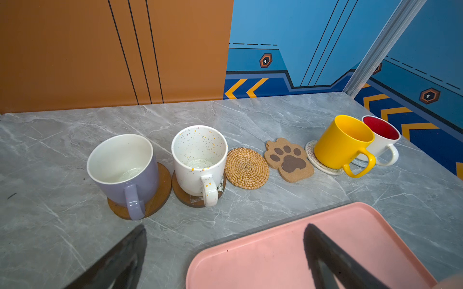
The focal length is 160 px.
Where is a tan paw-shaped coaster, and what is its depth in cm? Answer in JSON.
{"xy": [285, 155], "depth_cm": 40.5}
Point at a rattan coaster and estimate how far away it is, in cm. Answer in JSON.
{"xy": [246, 167], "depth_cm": 37.1}
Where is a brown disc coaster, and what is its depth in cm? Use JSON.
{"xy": [155, 204], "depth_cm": 28.7}
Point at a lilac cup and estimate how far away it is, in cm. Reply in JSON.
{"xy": [121, 163], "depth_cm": 28.9}
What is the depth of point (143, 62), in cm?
43.4
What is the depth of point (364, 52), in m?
0.64
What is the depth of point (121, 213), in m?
0.27
